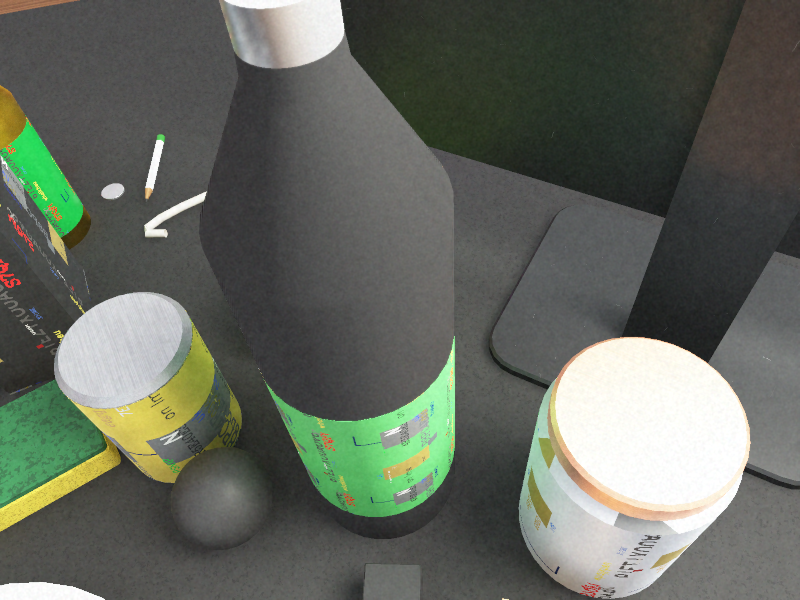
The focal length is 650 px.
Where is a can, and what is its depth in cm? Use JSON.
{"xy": [148, 382], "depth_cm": 32.9}
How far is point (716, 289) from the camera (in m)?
0.367
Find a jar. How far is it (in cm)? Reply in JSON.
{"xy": [629, 464], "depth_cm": 25.8}
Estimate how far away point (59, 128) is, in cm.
64.6
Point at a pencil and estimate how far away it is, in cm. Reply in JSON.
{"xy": [154, 166], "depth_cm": 59.0}
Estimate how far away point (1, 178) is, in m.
0.410
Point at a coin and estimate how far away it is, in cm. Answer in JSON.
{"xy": [112, 191], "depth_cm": 58.0}
